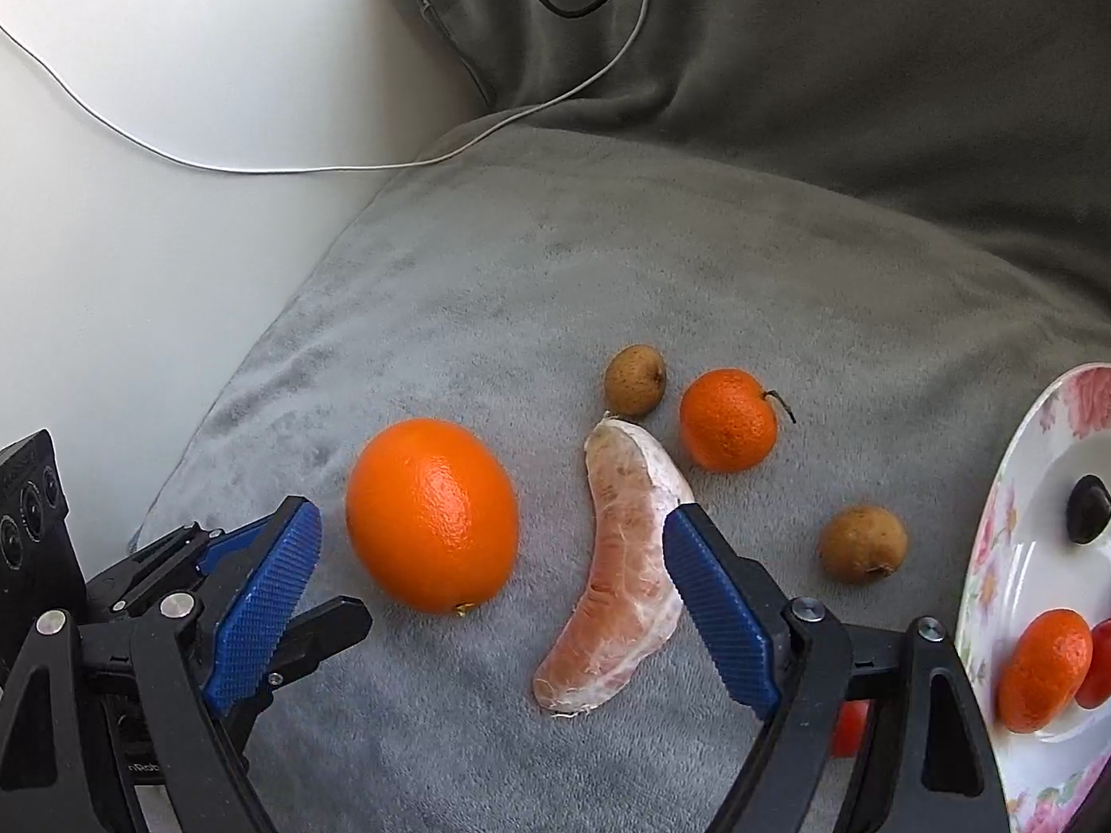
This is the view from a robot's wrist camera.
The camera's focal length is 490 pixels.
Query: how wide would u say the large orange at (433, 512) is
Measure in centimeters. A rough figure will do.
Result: 6
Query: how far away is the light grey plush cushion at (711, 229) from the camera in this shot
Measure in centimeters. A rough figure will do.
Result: 21
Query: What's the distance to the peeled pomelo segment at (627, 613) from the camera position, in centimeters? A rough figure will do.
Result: 13
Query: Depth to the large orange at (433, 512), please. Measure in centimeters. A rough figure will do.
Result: 15
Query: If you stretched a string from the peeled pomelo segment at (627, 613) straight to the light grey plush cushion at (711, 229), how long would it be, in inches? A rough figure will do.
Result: 7
